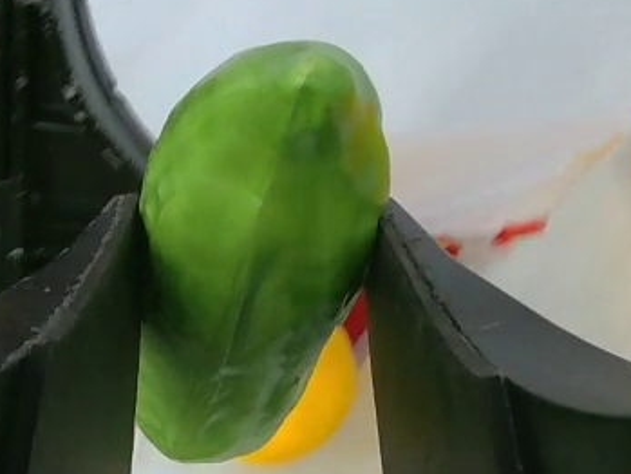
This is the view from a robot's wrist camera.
> Does the camera see point <586, 246> from a shorter distance than point <357, 185>?
no
> What's the depth of point <452, 227> in this frame? Reply in plain English.
Point <452, 227> sits about 47.4 cm away.
> Given 29 cm, is point <208, 386> nearer the camera than that?
yes
